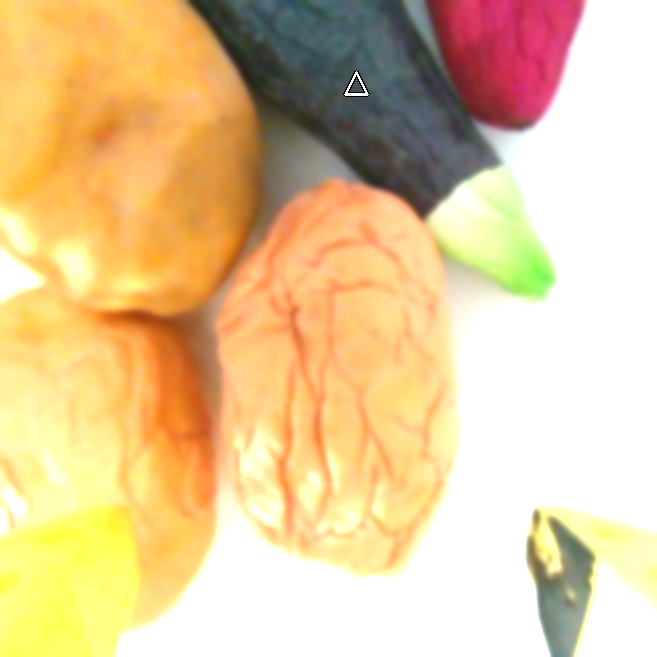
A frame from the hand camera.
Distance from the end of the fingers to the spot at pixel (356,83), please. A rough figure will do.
roughly 3 inches

